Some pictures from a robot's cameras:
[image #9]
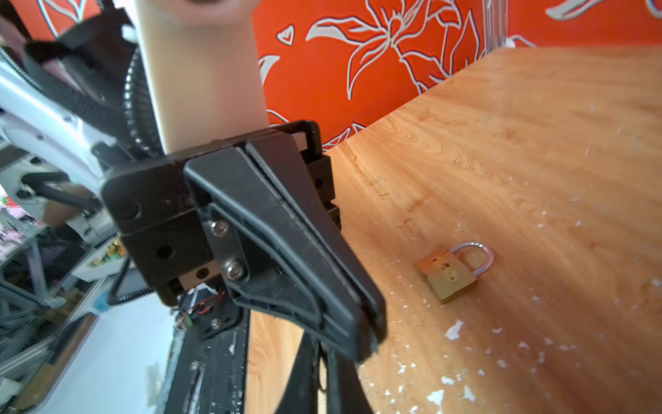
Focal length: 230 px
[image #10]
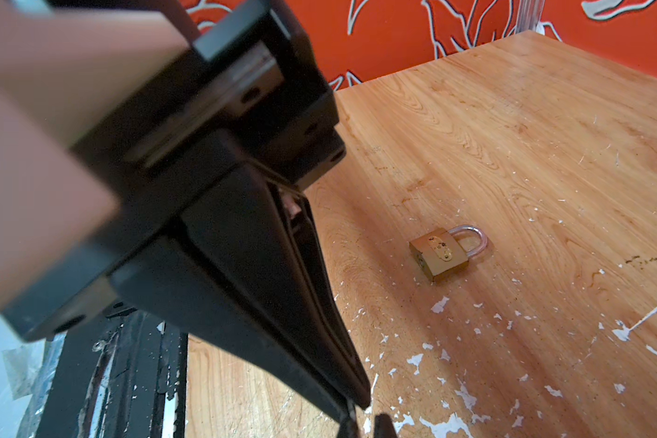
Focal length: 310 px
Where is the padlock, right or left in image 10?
right
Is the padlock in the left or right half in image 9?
right
